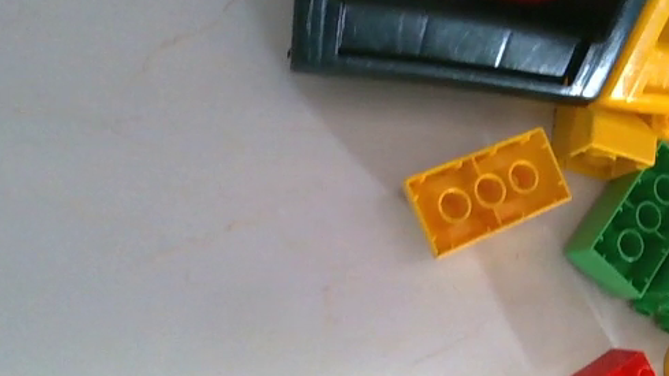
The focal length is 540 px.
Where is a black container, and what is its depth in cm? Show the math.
Position in the image: (379, 10)
Endpoints: (294, 12), (639, 12)
Apparent size = 639 - 294 = 345 px
Physical size ≈ 12.0 cm
Depth = focal length × physical size / apparent size = 540 × 12.0 / 345 = 18.8 cm
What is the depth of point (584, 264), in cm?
22.8
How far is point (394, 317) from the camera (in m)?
0.212
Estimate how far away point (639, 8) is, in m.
0.189
